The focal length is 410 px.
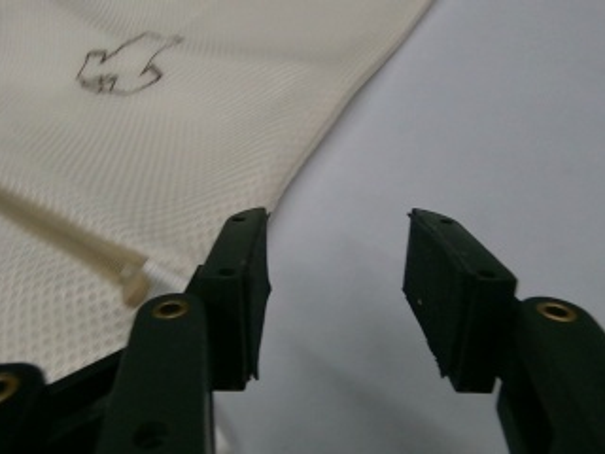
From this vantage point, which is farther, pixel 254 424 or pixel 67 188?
pixel 67 188

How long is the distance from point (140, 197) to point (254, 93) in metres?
0.080

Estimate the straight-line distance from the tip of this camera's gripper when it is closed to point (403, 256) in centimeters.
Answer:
5.1

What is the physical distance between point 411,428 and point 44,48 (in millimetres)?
290

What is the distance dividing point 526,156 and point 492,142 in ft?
0.050

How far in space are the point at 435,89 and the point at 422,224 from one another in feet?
0.455

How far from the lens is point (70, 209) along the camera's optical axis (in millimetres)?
172

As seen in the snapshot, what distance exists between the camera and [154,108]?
21.4cm

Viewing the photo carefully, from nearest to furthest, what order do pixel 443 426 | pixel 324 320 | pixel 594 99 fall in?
pixel 443 426
pixel 324 320
pixel 594 99

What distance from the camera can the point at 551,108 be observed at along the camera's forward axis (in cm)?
19.6

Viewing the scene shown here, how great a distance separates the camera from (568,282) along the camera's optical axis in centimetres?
14.3

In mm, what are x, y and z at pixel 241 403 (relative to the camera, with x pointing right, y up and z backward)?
(-19, -55, -127)

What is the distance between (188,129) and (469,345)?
0.168 m

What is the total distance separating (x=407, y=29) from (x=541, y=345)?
0.733ft

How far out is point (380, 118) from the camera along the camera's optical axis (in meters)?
0.198

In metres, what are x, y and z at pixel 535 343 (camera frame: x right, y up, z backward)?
(0.036, -0.018, -0.063)

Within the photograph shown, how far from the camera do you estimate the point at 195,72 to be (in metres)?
0.227

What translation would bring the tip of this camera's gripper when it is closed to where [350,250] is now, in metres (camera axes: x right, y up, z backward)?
(0.010, -0.003, -0.044)

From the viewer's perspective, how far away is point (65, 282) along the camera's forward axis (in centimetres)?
15.0

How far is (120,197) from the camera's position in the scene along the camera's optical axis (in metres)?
0.179

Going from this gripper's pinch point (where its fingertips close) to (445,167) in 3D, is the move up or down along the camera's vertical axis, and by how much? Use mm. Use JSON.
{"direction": "up", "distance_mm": 32}

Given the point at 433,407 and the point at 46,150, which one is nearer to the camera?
the point at 433,407

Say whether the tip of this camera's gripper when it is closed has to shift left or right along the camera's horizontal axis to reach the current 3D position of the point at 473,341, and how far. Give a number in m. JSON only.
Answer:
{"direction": "right", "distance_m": 0.023}

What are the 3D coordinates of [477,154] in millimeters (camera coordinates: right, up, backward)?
(77, 32, -181)

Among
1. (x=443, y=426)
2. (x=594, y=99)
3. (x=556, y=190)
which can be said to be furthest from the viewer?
(x=594, y=99)

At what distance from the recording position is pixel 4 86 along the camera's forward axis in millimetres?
235

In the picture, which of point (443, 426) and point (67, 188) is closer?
point (443, 426)
